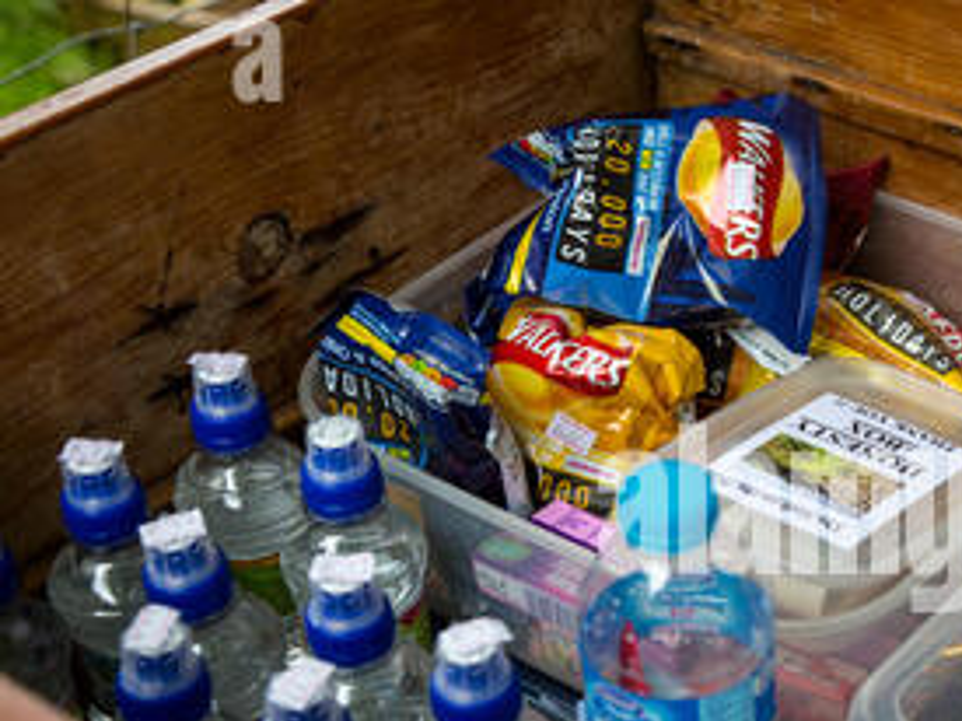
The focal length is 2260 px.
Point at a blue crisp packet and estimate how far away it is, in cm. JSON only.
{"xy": [669, 218], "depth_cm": 99.5}
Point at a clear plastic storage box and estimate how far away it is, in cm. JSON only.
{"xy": [904, 253], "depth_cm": 108.8}
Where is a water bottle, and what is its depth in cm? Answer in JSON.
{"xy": [687, 705], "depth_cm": 79.6}
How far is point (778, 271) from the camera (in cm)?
98.9
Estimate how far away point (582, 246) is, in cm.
99.3
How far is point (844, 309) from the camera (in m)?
1.042
